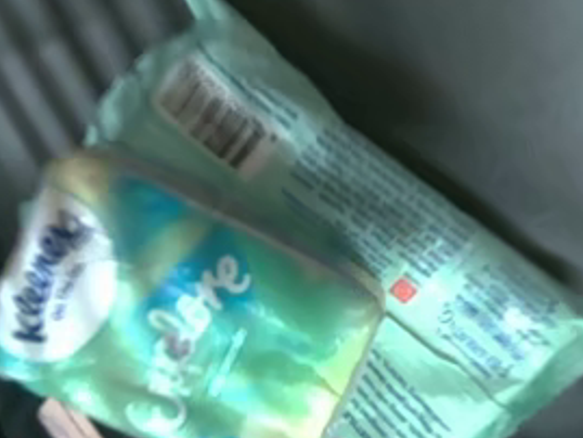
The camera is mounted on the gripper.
Question: is pixel 96,61 behind pixel 202,311 depth-wise
Answer: yes

Question: please estimate depth for pixel 29,146
(in cm) Tell me briefly.
Answer: I'd estimate 18.8 cm.

Question: Checking: how far is pixel 250,172 from my camera right now in cm? Tell me briefly.
Answer: Pixel 250,172 sits about 16.4 cm away.

Question: What is the depth value of pixel 408,222 in cm? Tell me briefly.
Answer: I'd estimate 16.7 cm.

Question: depth from camera for pixel 118,11
(in cm) Tell me briefly.
Answer: I'd estimate 17.4 cm.

Question: What's the camera's distance to pixel 139,122 in cm? Tell me briefly.
Answer: Roughly 16.5 cm.

